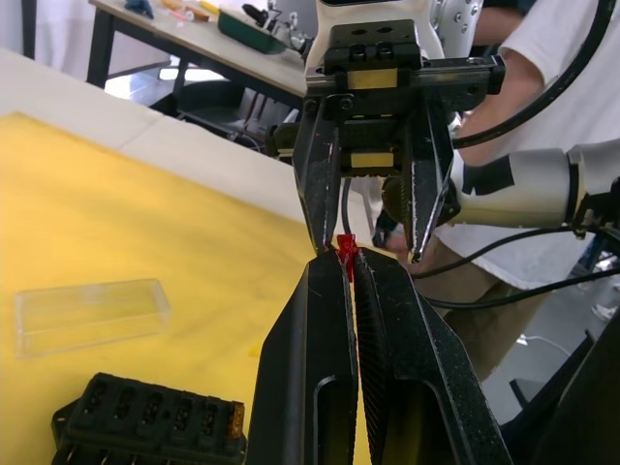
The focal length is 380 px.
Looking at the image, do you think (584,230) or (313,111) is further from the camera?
(584,230)

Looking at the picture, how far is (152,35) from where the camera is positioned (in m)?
1.078

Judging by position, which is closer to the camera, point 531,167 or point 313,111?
point 313,111

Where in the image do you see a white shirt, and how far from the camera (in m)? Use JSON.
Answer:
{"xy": [579, 108], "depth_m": 0.630}

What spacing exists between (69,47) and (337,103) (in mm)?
1413

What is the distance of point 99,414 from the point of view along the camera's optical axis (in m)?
0.194

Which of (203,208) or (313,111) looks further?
(203,208)

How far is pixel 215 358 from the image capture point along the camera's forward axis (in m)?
0.281

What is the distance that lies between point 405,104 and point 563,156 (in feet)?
0.722

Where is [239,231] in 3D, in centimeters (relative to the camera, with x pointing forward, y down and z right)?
(44.0, 0.1, -8.0)

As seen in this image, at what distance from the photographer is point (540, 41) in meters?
0.587

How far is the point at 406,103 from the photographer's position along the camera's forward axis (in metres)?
0.158

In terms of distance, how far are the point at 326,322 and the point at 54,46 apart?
4.905ft

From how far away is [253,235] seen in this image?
17.45 inches

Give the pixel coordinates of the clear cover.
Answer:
(88,314)

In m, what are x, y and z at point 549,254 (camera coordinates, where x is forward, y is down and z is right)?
(0.708, 0.045, 0.453)

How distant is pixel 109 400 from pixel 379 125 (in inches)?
7.74

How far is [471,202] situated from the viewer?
1.031 feet

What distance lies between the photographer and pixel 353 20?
172 mm
